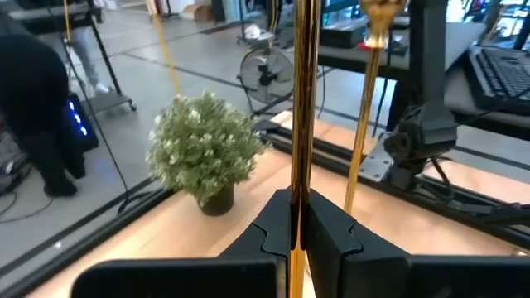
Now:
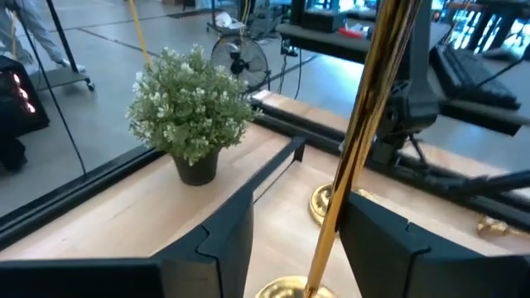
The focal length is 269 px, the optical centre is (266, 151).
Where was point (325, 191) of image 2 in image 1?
hidden
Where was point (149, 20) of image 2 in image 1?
[183, 38]
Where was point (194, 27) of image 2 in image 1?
[225, 41]
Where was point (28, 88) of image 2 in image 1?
[81, 114]
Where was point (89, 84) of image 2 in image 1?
[132, 105]
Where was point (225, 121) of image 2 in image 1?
[234, 161]
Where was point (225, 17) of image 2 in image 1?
[254, 29]
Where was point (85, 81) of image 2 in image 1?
[128, 103]
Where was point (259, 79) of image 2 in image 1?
[287, 89]
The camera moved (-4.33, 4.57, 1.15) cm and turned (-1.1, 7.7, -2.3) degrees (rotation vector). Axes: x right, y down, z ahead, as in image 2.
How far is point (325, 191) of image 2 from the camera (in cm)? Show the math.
In image 1: hidden, so can't triangulate
Estimated depth: about 26.0 cm
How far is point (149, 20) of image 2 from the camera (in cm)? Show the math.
In image 1: (183, 38)
Lens distortion: small
Corrected for the turn = (183, 38) rotated by (1.1, -7.7, 2.3) degrees = (146, 22)
Shift in x = 146 - 149 = -3 px, too small to triangulate
Estimated depth: about 454.6 cm
